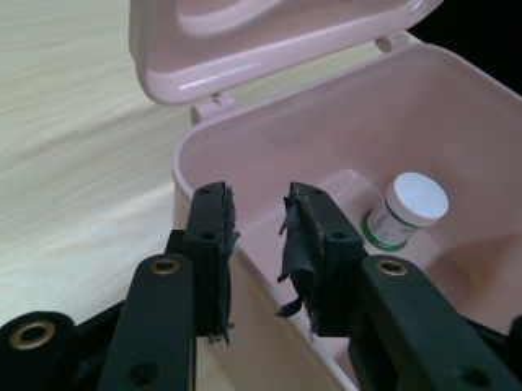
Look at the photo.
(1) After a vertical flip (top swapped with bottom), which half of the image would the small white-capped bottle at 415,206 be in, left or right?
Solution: right
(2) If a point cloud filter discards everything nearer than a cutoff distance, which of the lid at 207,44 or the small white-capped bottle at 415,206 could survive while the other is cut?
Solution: the small white-capped bottle
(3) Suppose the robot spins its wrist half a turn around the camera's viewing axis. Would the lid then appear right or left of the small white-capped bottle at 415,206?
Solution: right
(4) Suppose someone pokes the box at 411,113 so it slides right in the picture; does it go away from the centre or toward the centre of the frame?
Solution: away from the centre
